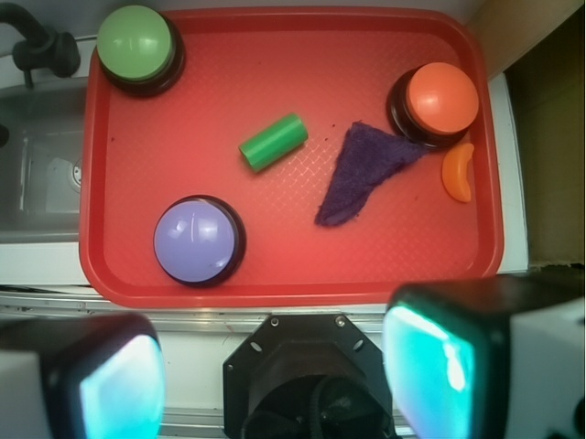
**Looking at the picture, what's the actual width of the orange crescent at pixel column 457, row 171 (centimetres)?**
2.9

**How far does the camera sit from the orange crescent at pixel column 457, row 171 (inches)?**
12.6

